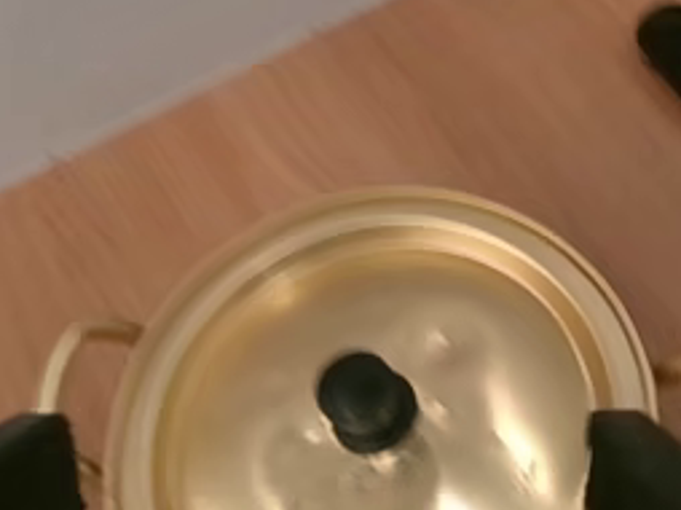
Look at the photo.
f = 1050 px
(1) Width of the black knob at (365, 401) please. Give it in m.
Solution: About 0.030 meters.
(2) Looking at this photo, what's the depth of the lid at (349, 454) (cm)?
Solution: About 31.5 centimeters.
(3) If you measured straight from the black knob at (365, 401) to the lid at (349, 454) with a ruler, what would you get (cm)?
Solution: About 2.8 centimeters.
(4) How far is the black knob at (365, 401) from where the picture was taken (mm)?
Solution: About 296 millimeters.
